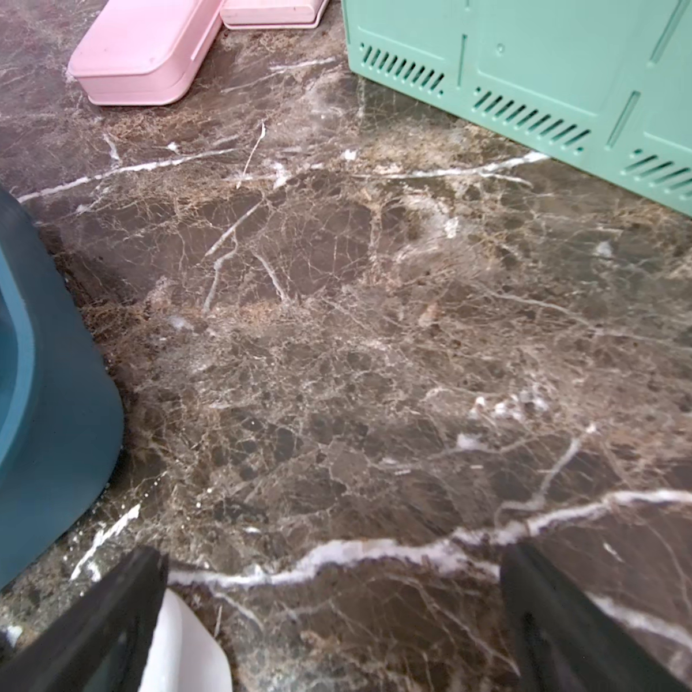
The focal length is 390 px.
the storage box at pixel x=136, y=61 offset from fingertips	Left: 13.1 cm; up: 13.2 cm; forward: 25.1 cm
